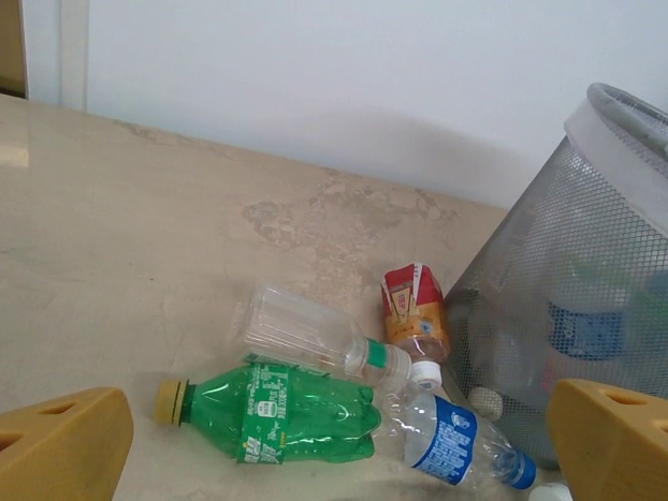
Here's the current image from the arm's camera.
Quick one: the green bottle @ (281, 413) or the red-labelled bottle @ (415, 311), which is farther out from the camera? the red-labelled bottle
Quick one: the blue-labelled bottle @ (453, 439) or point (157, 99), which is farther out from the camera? point (157, 99)
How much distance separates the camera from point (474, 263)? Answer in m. 0.440 m
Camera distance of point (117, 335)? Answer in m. 0.329 m
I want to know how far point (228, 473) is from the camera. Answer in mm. 289 mm
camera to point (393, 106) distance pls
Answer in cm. 62.8 cm
